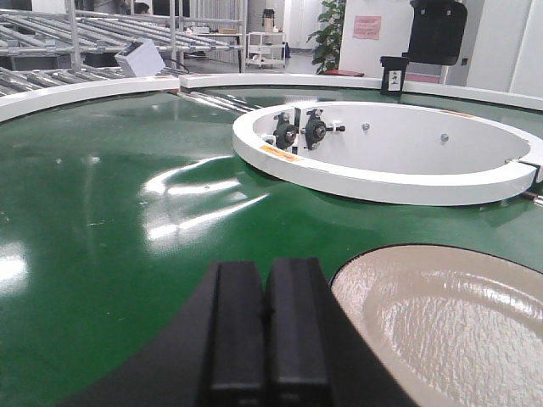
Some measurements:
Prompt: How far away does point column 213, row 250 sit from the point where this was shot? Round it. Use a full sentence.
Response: The distance from the camera to point column 213, row 250 is 45 cm.

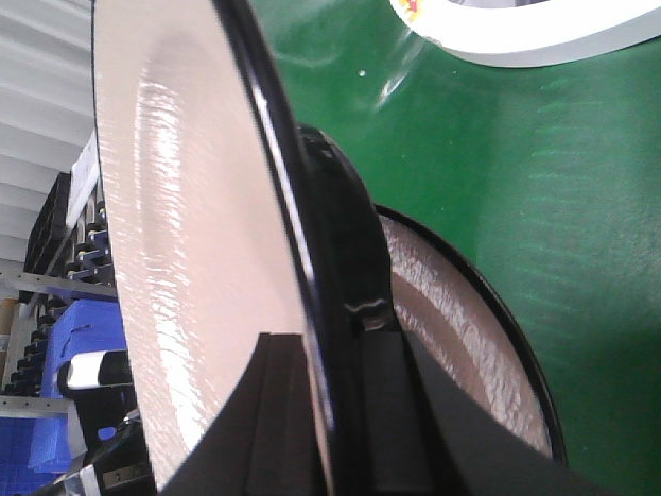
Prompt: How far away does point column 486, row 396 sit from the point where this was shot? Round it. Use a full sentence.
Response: The distance from the camera to point column 486, row 396 is 19 cm.

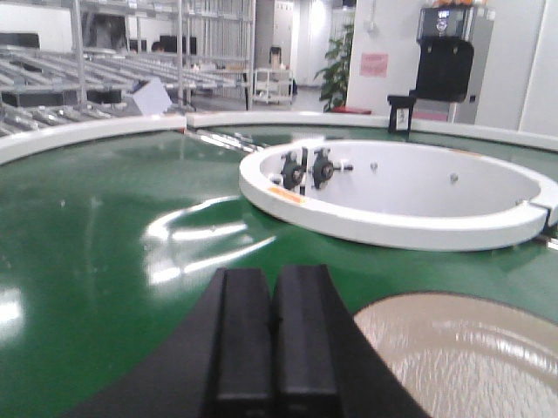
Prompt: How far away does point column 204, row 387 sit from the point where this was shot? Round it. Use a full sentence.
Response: The distance from the camera to point column 204, row 387 is 7 cm.

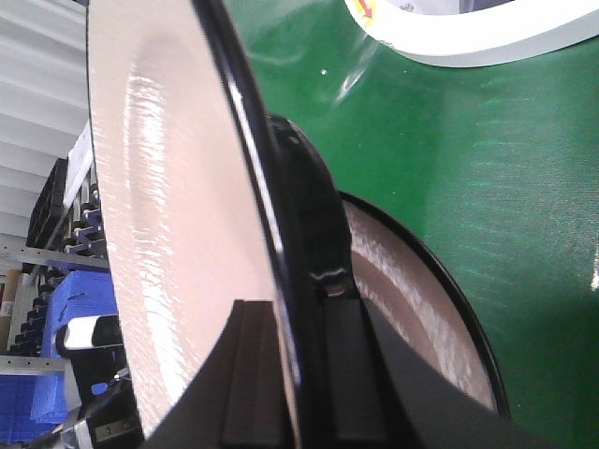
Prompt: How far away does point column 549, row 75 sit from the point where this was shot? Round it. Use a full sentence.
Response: The distance from the camera to point column 549, row 75 is 39 cm.

